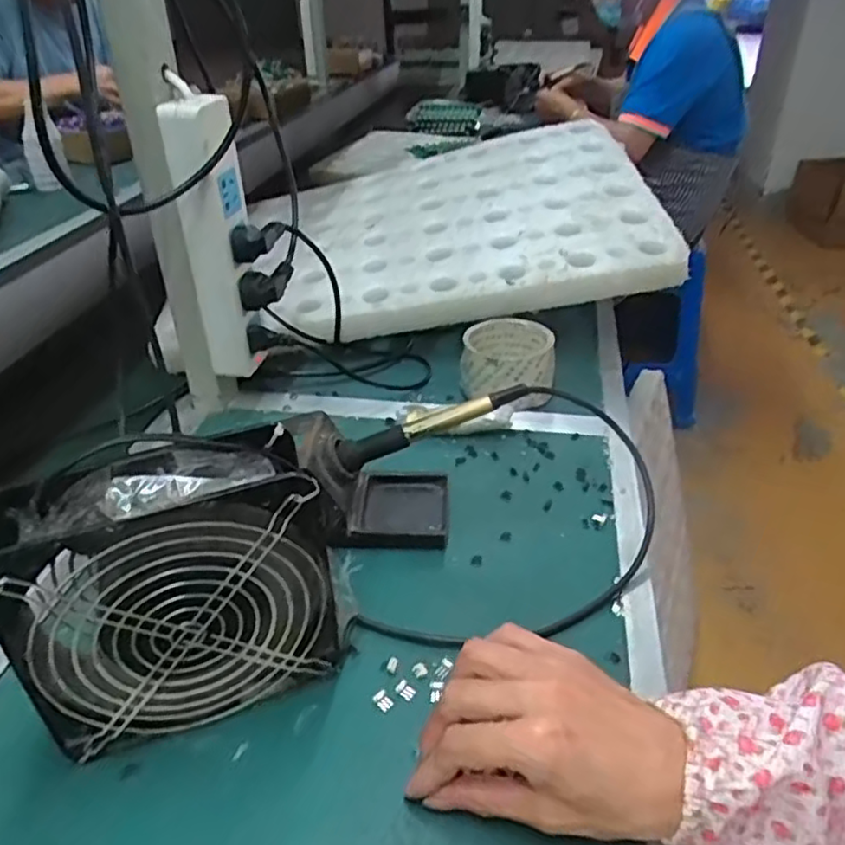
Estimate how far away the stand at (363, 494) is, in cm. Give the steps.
Edges: (285, 422), (445, 546)
Physical size ≈ 14.5 cm
Size in pixels = sqrt((445 - 285)^2 + (546 - 422)^2) = 202 px
Focal length ≈ 680 px
Depth = focal length * physical size / size in pixels = 680 * 14.5 / 202 = 48.8 cm
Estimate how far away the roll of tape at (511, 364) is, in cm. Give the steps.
Edges: (459, 363), (555, 363)
Physical size ≈ 9.1 cm
Size in pixels = 555 - 459 = 96 px
Depth = focal length * physical size / size in pixels = 680 * 9.1 / 96 = 64.5 cm
